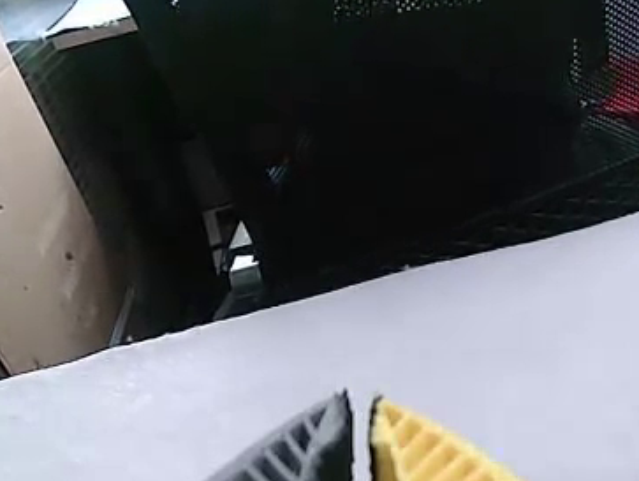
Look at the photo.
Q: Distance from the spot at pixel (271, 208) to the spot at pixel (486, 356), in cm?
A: 28.8
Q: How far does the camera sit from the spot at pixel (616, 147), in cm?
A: 58.9
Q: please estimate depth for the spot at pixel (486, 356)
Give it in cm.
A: 36.0
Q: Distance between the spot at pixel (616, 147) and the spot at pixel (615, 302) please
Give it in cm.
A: 25.7
